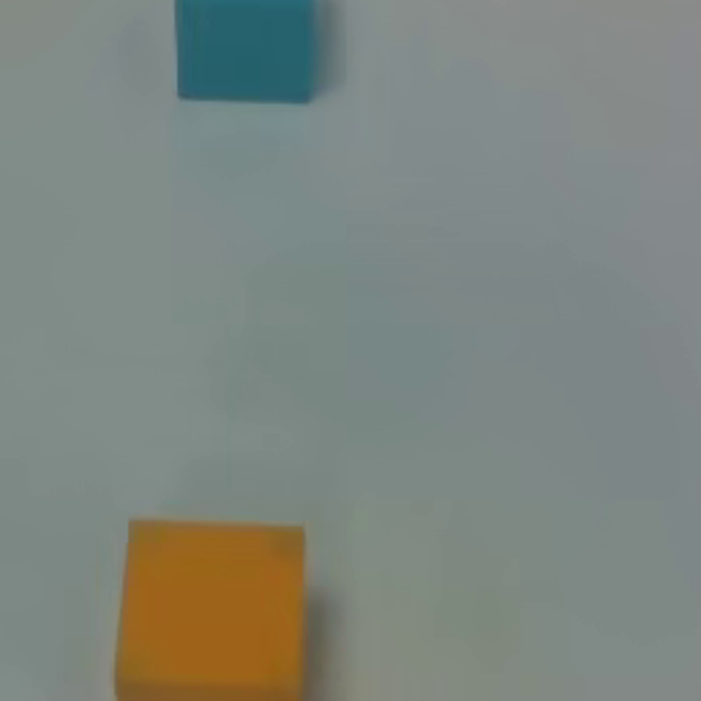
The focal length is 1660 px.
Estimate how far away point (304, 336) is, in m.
0.46
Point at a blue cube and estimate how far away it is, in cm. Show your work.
Position in the image: (252, 1)
Edges: (175, 4), (317, 4)
Span in pixels = 317 - 175 = 142 px
Real span ≈ 4.1 cm
Depth = focal length × real span / span in pixels = 1660 × 4.1 / 142 = 47.9 cm
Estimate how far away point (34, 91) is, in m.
0.52
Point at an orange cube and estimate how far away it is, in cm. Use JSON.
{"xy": [214, 639], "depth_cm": 35.7}
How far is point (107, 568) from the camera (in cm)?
41.3
